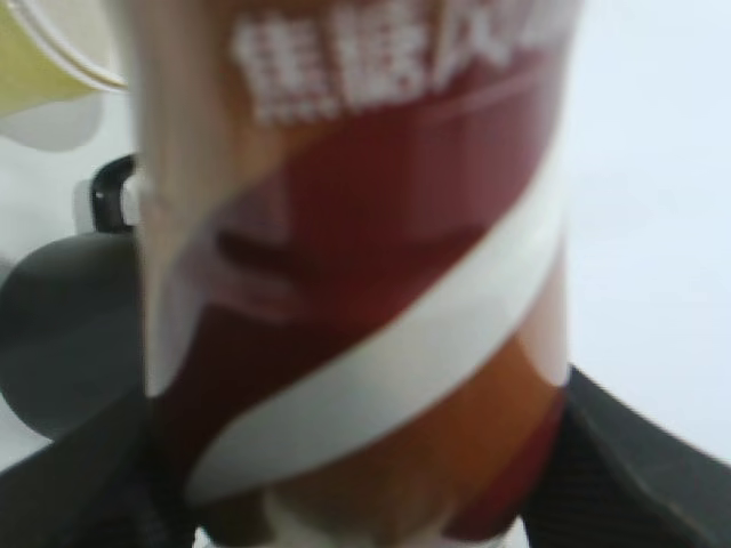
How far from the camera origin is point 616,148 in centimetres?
38.8

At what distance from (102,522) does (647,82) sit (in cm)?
40.4

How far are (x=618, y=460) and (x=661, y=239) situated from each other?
37.2cm

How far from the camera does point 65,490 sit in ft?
0.216

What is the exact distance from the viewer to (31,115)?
245mm

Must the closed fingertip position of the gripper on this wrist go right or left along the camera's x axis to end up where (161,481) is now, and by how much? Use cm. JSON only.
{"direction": "left", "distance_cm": 2.9}

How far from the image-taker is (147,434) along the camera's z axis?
8.0cm

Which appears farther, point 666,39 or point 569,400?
point 666,39

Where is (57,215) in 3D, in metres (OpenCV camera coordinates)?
(-0.134, -0.016, 0.245)

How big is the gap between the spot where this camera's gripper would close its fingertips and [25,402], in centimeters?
14.1

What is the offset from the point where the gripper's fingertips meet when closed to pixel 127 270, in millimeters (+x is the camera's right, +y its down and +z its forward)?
(-76, -20, 59)

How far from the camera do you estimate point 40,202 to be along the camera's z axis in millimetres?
239

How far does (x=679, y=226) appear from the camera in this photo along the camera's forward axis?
39.4 cm

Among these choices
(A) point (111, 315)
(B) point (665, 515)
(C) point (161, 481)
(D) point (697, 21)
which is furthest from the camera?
(D) point (697, 21)

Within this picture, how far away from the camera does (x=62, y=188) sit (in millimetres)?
251

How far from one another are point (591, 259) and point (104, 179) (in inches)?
12.76

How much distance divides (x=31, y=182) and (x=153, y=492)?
202 millimetres

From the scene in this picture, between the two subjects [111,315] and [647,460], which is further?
[111,315]

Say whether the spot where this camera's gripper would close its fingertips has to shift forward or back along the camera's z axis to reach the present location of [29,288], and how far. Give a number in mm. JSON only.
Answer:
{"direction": "forward", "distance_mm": 73}

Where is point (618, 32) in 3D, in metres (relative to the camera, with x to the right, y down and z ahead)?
(0.165, -0.145, 0.372)

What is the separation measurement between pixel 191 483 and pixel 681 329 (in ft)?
1.364

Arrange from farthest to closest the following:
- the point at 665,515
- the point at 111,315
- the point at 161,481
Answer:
the point at 111,315, the point at 161,481, the point at 665,515

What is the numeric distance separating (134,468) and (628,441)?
6.6 cm

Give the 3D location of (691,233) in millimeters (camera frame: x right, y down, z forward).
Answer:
(225, -14, 393)

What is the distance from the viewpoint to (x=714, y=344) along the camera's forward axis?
0.407m

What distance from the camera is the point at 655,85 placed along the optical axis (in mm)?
374
